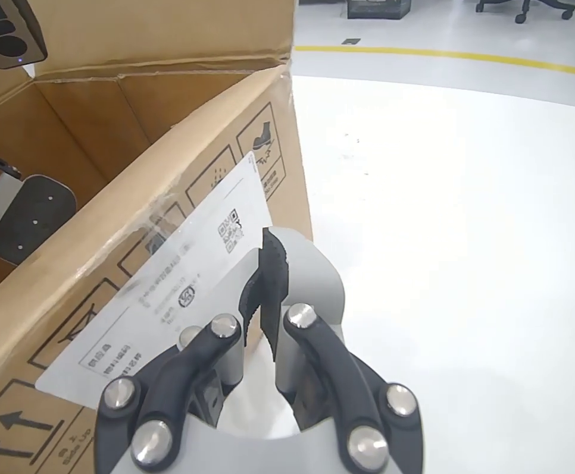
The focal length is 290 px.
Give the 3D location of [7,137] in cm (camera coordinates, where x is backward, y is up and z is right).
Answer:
(-25.8, 10.1, -28.3)

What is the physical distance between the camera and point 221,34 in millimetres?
167

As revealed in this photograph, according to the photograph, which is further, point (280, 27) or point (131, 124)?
point (131, 124)

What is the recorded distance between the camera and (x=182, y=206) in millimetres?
115

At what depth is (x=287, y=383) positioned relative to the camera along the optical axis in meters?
0.089

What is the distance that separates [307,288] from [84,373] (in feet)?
0.275

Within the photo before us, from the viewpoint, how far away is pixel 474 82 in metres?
1.523

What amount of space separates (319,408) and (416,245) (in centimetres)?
22.0

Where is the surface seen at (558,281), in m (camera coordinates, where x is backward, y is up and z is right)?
(-0.222, -0.034, 0.211)

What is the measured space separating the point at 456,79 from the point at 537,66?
45.9 centimetres

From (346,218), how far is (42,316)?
10.10 inches

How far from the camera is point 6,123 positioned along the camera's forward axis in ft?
0.835

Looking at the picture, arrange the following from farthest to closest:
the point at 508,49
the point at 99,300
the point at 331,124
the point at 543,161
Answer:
the point at 508,49
the point at 331,124
the point at 543,161
the point at 99,300

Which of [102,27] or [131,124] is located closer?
[102,27]

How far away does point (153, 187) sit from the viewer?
4.25 inches

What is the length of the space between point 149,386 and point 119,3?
25.6 cm

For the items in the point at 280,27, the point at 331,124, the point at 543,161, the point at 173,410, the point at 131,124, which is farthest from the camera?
the point at 331,124

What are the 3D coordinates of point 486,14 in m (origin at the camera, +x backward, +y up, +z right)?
(-2.078, 1.614, 1.440)

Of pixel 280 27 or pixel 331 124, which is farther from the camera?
pixel 331 124

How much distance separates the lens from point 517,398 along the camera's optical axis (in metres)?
0.178

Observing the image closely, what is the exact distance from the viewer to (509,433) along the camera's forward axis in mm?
166

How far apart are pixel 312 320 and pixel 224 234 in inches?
3.06

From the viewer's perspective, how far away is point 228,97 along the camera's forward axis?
0.154 m
